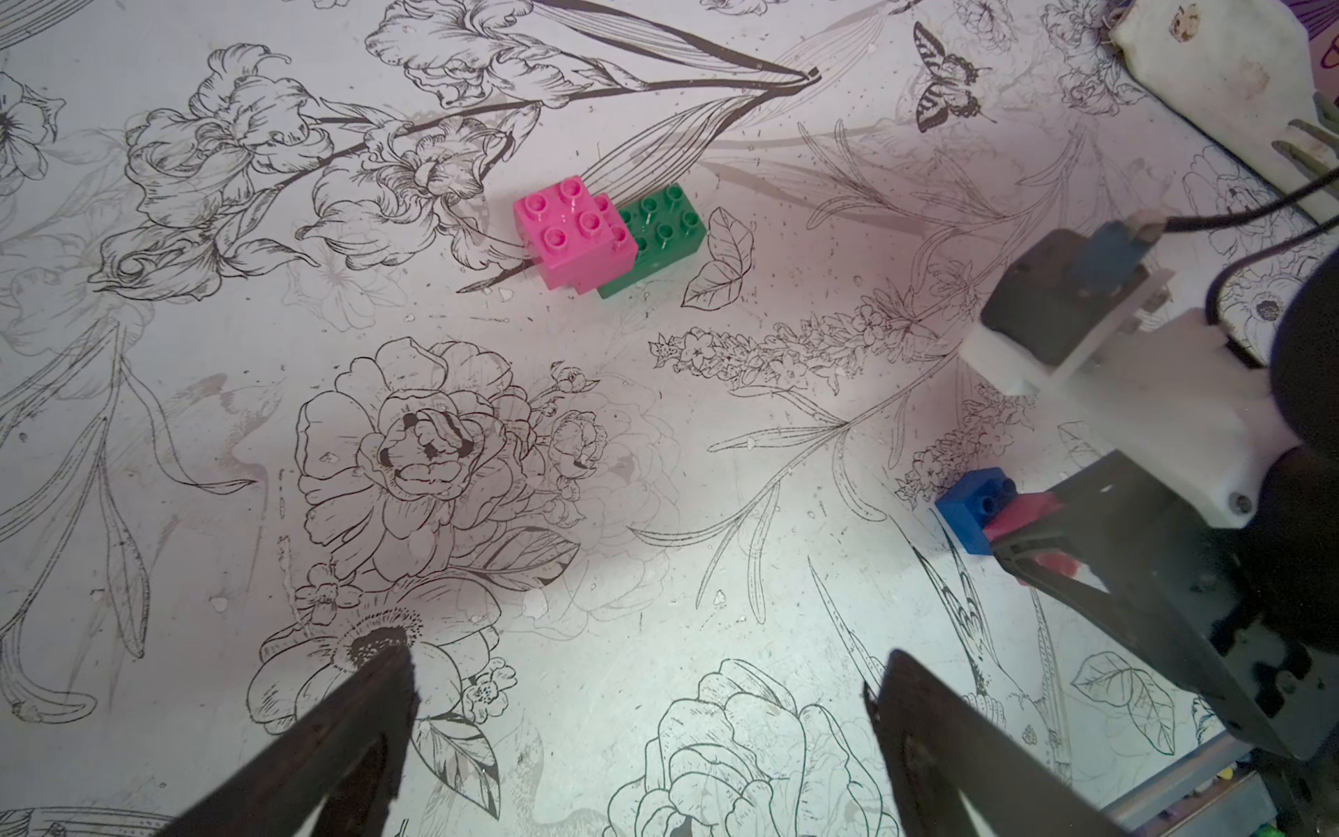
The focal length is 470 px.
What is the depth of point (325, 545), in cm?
20.4
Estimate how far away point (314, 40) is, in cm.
25.7
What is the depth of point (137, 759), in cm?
17.8
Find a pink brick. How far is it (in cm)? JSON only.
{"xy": [569, 224], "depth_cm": 19.4}
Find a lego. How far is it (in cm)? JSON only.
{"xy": [983, 492], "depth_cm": 24.1}
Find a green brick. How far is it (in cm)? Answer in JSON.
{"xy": [667, 228], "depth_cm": 24.4}
